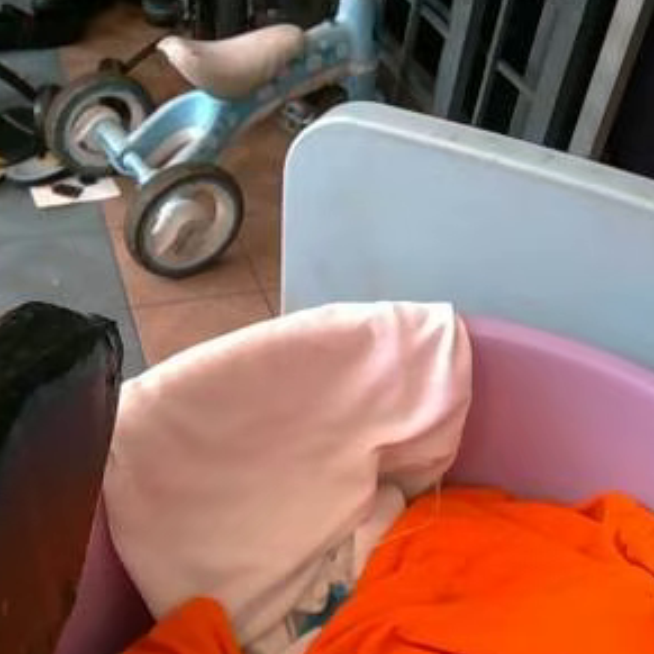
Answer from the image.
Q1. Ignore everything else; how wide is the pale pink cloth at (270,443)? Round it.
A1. About 16 cm.

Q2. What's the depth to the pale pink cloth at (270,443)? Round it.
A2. About 39 cm.

